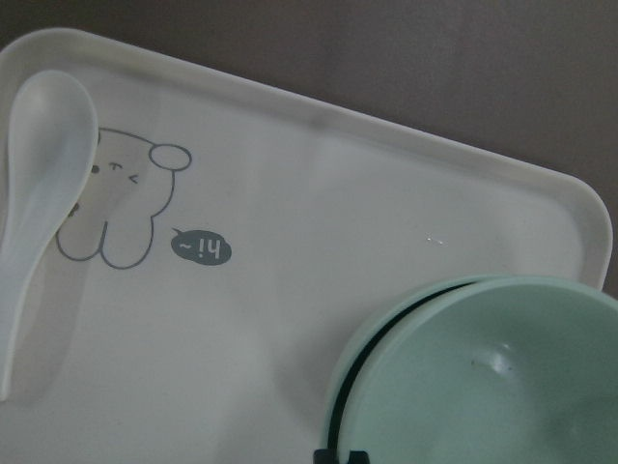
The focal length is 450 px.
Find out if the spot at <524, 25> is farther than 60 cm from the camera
No
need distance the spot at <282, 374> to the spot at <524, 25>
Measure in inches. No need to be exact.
About 9 in
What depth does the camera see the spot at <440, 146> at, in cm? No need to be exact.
About 22 cm
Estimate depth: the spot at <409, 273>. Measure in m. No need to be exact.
About 0.23 m
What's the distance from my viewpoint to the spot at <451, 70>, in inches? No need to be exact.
About 9 in
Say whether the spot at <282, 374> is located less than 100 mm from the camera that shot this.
No
